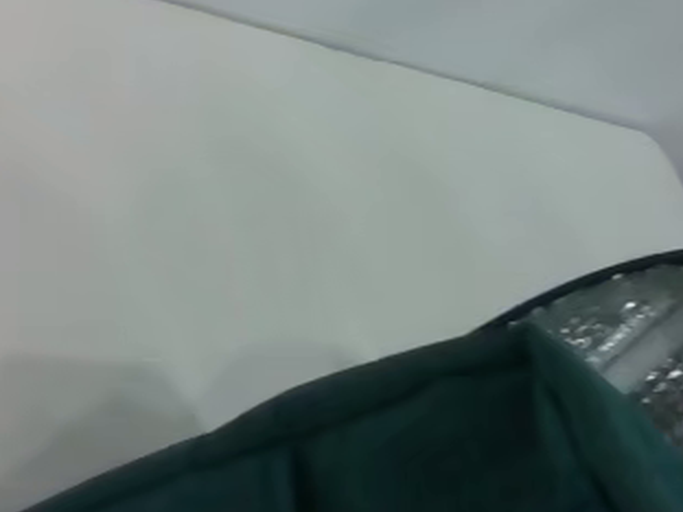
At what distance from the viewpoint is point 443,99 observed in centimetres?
66.3

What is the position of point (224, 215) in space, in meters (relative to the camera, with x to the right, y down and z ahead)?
(-0.041, -0.014, 0.473)

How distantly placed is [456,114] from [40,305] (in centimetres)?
33.1

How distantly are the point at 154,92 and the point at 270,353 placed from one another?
0.341ft

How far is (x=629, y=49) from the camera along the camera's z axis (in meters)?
0.72

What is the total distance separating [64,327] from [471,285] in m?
0.25

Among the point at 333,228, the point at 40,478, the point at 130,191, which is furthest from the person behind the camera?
the point at 333,228

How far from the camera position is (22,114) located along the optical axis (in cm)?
41.8

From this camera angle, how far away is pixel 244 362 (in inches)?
17.26

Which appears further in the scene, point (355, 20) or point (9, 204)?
point (355, 20)

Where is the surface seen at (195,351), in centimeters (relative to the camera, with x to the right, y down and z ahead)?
(-4.6, 3.0, 42.2)

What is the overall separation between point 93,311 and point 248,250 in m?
0.09

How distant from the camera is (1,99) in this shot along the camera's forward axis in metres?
0.41

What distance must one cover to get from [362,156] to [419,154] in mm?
48

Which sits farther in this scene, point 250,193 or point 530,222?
point 530,222

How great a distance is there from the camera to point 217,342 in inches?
17.04

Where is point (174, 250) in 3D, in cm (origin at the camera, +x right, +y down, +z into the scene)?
(-5.5, -0.2, 44.0)

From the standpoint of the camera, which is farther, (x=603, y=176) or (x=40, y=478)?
(x=603, y=176)

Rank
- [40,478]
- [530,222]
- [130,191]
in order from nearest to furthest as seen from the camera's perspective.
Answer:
[40,478]
[130,191]
[530,222]

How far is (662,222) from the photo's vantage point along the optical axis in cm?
81.6

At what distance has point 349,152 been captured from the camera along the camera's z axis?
565 mm

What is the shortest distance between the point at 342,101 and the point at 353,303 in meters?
0.11

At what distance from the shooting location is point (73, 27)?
46.2cm
